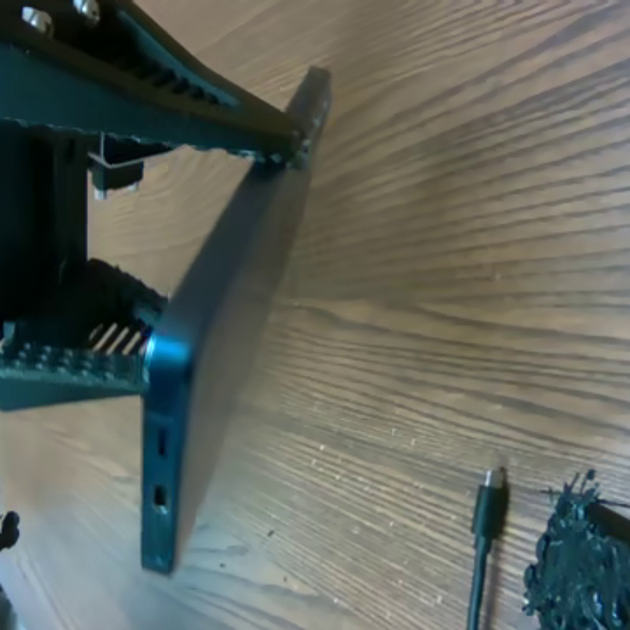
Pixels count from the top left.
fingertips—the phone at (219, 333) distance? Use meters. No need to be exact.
0.03
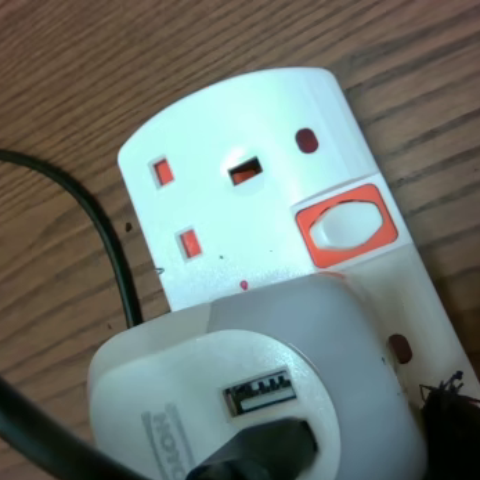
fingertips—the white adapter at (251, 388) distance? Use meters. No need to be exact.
0.02
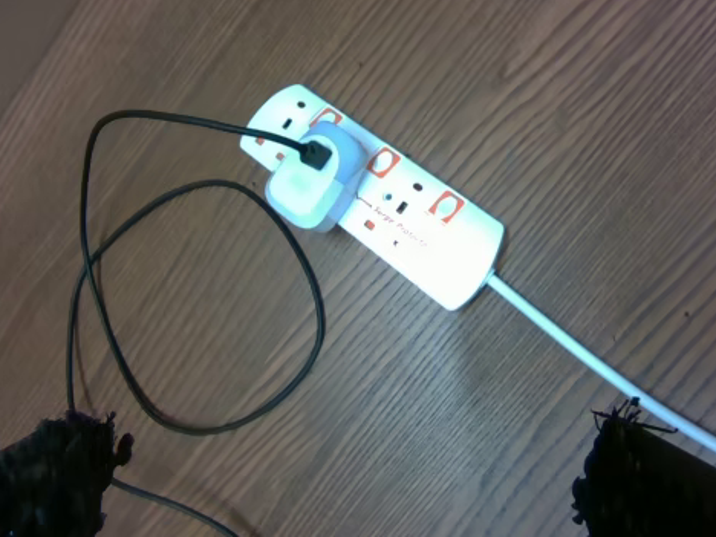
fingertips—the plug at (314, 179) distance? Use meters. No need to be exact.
0.24
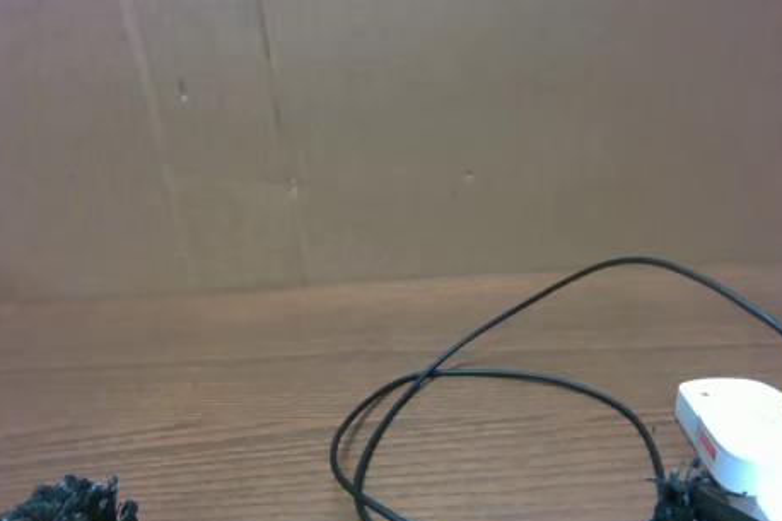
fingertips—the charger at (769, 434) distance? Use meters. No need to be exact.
0.27
